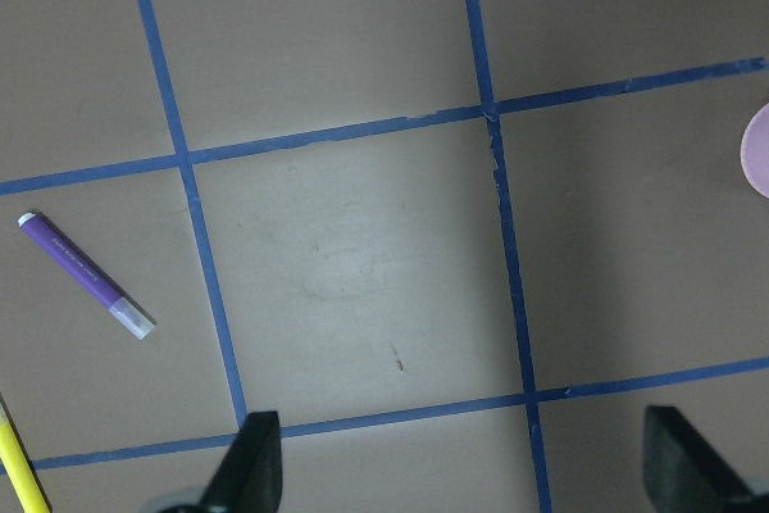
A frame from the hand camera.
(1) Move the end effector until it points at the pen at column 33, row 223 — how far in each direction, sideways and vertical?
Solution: 0.312 m to the left, 0.010 m up
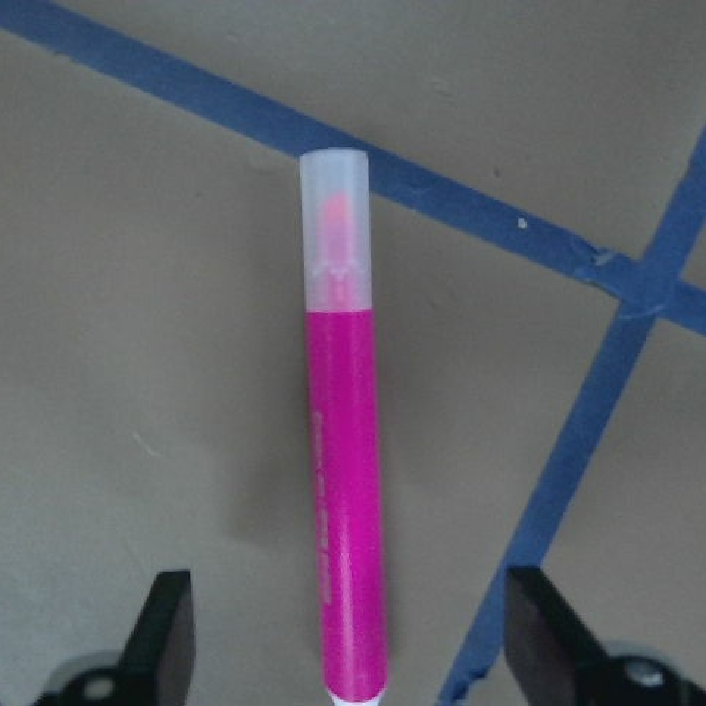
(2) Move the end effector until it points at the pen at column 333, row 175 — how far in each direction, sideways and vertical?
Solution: 0.003 m to the left, 0.098 m up
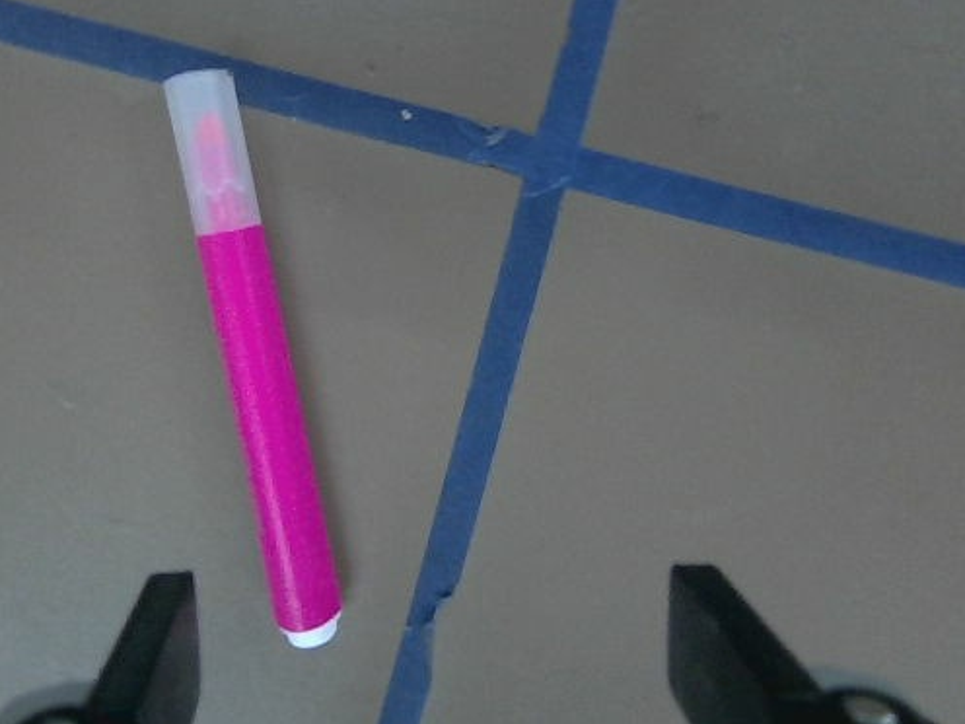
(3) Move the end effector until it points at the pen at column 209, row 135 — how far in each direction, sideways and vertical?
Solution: 0.046 m to the left, 0.084 m up
